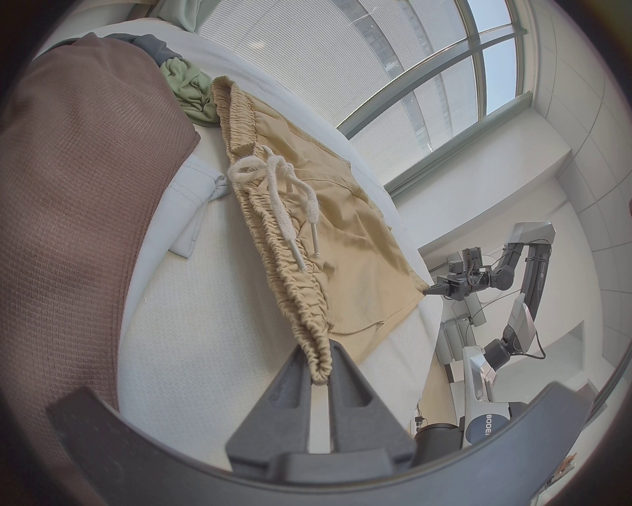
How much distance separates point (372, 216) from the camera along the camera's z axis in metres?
0.30

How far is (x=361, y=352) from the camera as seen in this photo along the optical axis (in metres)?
0.16

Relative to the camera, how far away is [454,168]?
1.53 m

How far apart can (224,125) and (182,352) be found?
0.20 metres

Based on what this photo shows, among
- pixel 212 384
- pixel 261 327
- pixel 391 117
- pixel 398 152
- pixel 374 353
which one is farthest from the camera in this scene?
pixel 398 152

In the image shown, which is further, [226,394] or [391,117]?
[391,117]

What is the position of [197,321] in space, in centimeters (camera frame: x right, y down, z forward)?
(-6.9, 3.9, 8.2)

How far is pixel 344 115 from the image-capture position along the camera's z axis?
119.2 centimetres

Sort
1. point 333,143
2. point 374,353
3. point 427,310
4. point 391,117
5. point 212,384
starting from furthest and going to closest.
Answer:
point 391,117, point 333,143, point 427,310, point 374,353, point 212,384

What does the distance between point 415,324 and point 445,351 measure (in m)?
2.36

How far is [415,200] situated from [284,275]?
2280 mm

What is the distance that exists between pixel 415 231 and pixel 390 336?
6.647ft

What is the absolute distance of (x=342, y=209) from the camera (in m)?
0.23

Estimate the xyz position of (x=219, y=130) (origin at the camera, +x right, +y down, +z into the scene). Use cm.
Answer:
(-12.2, -15.6, 16.9)

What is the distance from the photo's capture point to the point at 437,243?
6.362 feet

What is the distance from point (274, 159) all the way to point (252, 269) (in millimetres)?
86

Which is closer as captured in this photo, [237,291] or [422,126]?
[237,291]

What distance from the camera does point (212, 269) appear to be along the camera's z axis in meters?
0.11

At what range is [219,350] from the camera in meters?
0.08

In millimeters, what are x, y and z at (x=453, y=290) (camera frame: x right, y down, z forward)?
(348, 94, 353)

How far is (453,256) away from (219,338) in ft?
8.54

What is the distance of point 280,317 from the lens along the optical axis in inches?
4.93

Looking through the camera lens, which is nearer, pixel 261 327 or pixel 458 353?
pixel 261 327
